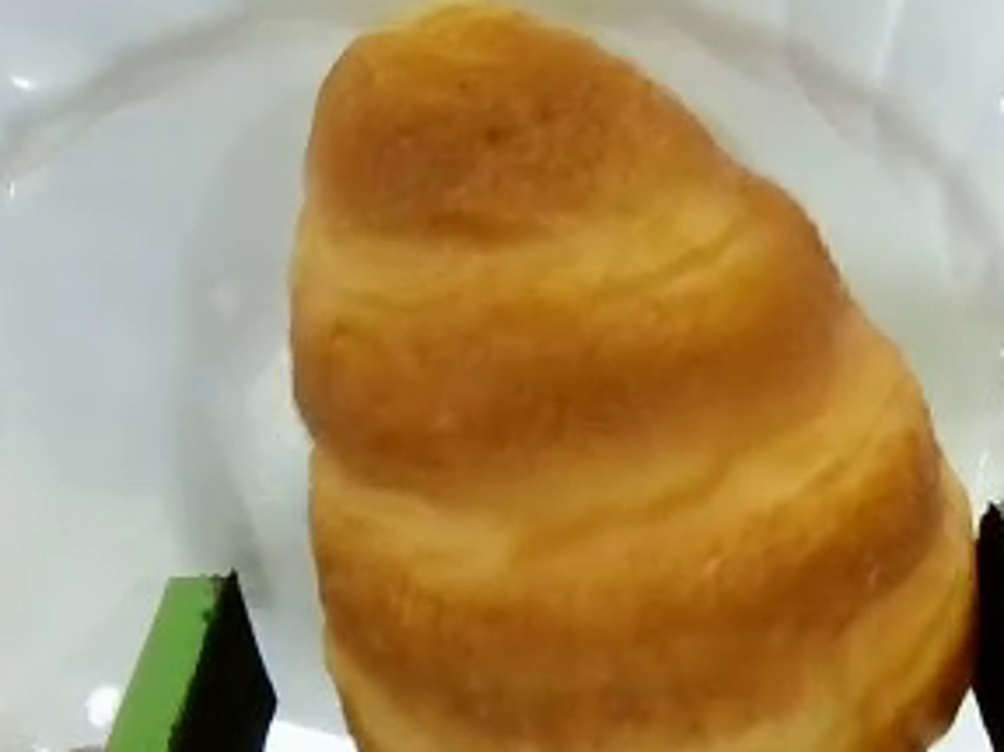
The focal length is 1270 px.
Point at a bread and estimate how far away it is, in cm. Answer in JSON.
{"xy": [592, 449], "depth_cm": 10.1}
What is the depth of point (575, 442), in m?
0.101
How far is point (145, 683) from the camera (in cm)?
11.5
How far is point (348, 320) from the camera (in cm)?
10.3
